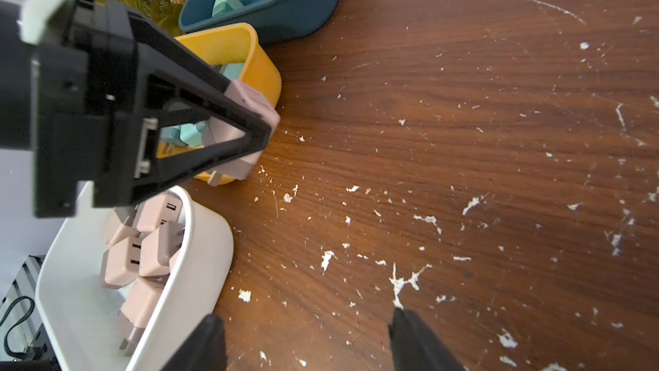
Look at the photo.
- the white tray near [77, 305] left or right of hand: left
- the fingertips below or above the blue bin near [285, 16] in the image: below
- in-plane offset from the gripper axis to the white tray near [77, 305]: 25.1 cm left and 20.5 cm down
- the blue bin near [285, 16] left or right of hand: left
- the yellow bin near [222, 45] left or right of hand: left
